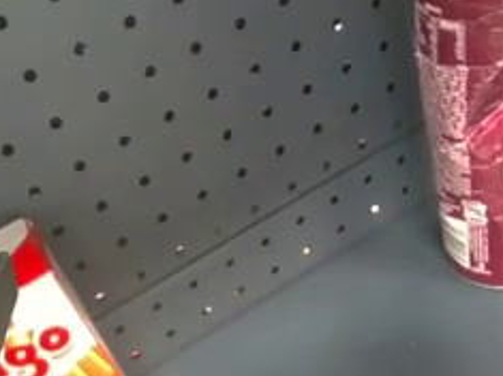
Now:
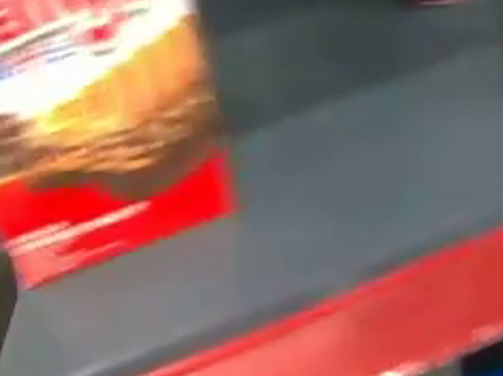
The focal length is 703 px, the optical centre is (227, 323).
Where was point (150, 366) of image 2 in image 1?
out of view
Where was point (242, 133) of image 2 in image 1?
out of view
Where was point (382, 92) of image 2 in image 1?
out of view
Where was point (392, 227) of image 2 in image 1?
out of view
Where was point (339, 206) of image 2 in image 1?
out of view
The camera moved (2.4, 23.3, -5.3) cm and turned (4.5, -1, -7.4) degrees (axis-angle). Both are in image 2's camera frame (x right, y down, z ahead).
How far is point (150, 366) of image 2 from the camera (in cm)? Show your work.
Same point in image 1: out of view, so can't triangulate
Depth ~ 25.0 cm
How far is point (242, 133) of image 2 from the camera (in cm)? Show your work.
Same point in image 1: out of view, so can't triangulate
Depth ~ 35.5 cm
